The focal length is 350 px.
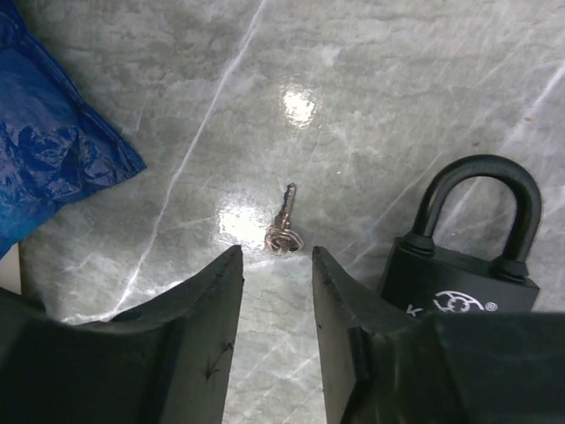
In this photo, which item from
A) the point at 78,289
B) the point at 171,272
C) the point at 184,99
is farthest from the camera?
the point at 78,289

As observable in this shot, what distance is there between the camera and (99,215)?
0.198 meters

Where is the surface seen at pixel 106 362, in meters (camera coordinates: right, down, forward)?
(-0.025, 0.021, 0.047)

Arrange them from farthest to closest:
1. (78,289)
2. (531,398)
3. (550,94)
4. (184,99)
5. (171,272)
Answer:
(78,289), (171,272), (184,99), (550,94), (531,398)

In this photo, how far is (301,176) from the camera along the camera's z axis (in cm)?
15.9

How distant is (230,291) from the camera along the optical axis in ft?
0.395

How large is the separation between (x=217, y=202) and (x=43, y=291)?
0.148m

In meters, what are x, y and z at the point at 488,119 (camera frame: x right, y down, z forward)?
(0.077, -0.035, 0.132)

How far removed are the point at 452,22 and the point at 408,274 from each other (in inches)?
3.76

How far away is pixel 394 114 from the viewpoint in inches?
5.57

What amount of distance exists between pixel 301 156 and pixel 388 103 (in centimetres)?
4.3

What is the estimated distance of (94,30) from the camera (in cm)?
17.0

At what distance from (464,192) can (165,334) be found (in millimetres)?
126

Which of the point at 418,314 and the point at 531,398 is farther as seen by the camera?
the point at 418,314

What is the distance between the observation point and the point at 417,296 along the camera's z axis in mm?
130

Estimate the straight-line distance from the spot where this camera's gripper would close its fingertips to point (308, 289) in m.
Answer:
0.034

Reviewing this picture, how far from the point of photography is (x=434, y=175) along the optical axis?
0.468 ft

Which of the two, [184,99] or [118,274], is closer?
[184,99]

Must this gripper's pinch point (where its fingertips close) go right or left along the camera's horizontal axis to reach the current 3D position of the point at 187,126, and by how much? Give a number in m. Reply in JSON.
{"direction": "left", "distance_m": 0.044}

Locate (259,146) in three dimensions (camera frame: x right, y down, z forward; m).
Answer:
(-0.014, -0.030, 0.161)

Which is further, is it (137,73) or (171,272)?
(171,272)

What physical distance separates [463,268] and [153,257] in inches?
6.13

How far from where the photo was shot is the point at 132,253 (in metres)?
0.197

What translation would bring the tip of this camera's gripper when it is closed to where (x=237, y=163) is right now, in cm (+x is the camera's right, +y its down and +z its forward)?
(-1.9, -4.1, 1.7)

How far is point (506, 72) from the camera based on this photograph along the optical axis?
0.417 ft

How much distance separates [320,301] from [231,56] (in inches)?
4.44

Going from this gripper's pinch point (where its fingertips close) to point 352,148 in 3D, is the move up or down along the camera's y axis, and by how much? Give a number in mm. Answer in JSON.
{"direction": "up", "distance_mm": 45}
